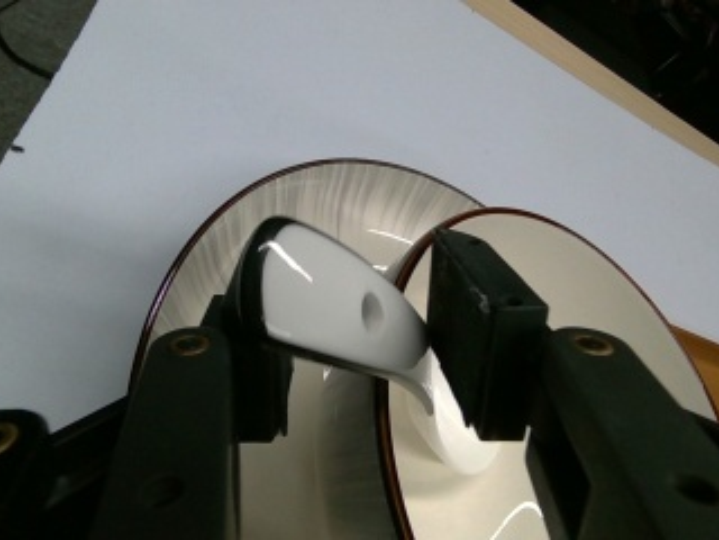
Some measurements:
What's the camera's distance to pixel (158,156)? In centimeters, please. No need to be exact.
approximately 17 centimeters

Along the viewing direction, how far away is the white spoon located at (333,313)? In centimeters, please. No need to be exact.
approximately 8 centimeters

